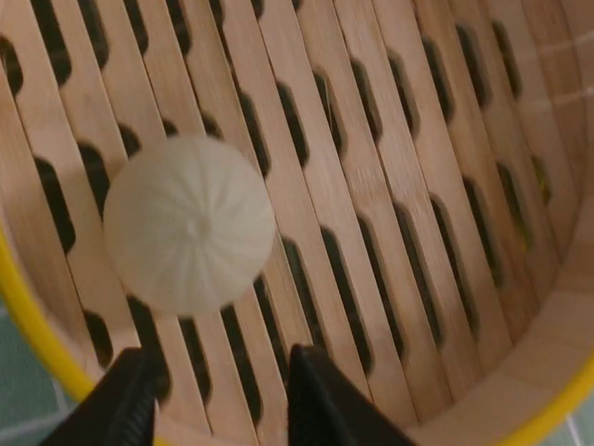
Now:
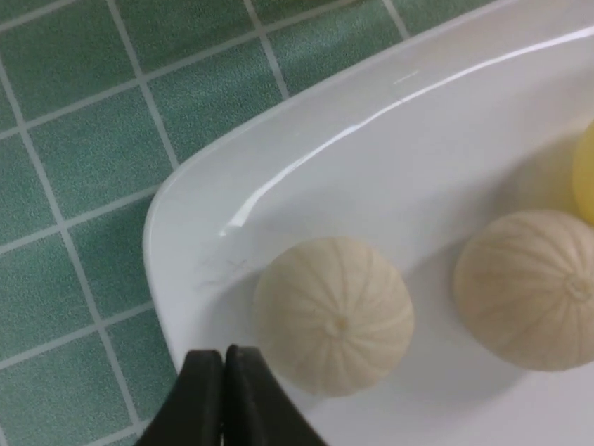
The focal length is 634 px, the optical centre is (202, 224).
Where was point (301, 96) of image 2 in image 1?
out of view
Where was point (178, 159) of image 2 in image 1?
out of view
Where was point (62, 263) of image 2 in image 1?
out of view
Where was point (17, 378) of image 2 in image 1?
out of view
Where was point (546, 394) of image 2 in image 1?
out of view
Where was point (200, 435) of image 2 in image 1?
on the gripper
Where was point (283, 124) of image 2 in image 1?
out of view
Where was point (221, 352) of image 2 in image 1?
on the gripper
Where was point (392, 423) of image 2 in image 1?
out of view
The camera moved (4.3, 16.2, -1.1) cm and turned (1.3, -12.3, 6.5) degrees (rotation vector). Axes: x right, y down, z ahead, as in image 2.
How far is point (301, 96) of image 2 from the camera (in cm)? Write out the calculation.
Same point in image 1: out of view, so can't triangulate
Estimated depth ≈ 21.9 cm
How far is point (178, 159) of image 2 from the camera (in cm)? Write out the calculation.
Same point in image 1: out of view, so can't triangulate
Estimated depth ≈ 23.9 cm
